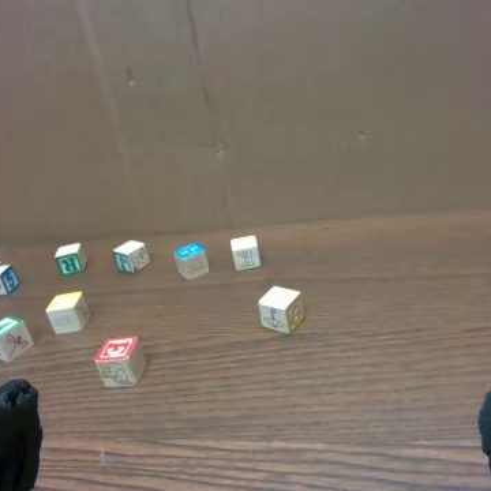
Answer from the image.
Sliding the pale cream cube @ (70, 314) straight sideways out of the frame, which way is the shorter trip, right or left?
left

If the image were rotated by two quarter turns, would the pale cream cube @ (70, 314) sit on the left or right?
right

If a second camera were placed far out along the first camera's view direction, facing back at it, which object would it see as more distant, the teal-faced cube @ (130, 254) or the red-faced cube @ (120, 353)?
the red-faced cube

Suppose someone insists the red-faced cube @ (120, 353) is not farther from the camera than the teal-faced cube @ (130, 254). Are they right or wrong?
right

